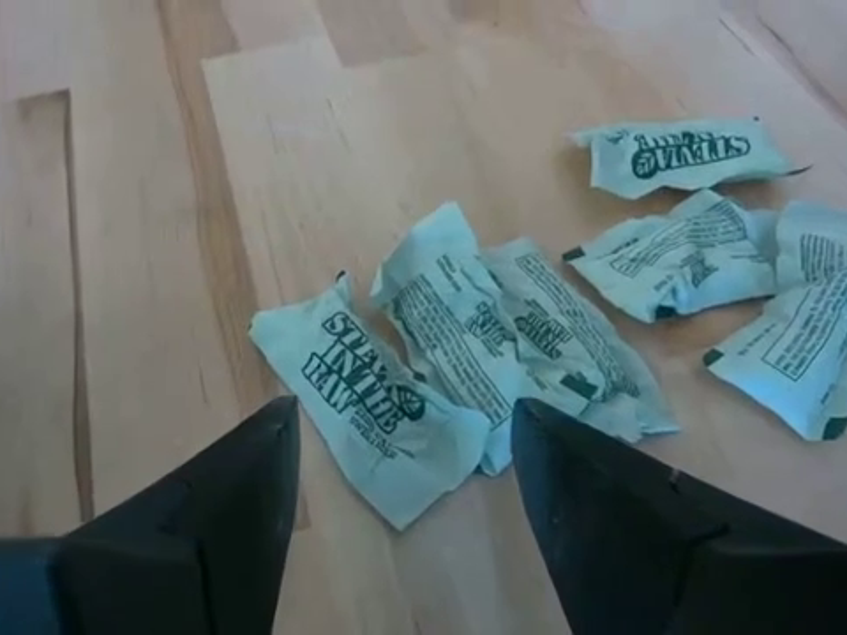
Q: How far laterally do the gripper fingers have to travel to be aligned with the green-and-white Stevia packet at (687, 156)? (Unit: inches) Roughly is fine. Just the number. Count right as positive.
A: +3
